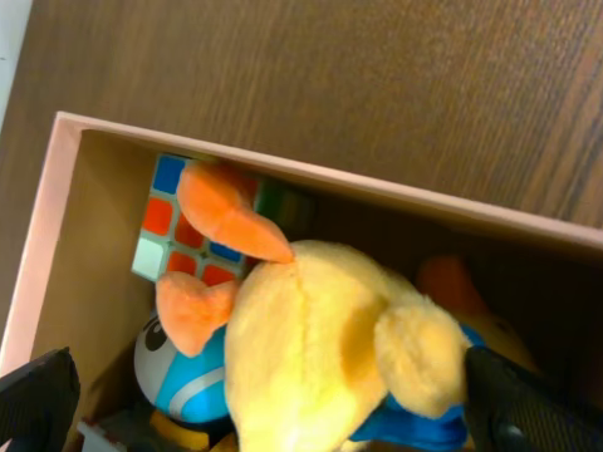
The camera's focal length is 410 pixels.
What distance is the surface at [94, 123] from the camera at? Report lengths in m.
0.140 m
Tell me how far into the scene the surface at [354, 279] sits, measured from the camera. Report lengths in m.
0.121 m
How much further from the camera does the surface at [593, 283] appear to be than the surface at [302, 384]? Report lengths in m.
0.052 m
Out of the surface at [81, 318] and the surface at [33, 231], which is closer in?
the surface at [33, 231]
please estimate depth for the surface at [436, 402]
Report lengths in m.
0.093 m
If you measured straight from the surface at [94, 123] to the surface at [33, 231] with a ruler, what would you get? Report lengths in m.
0.049 m
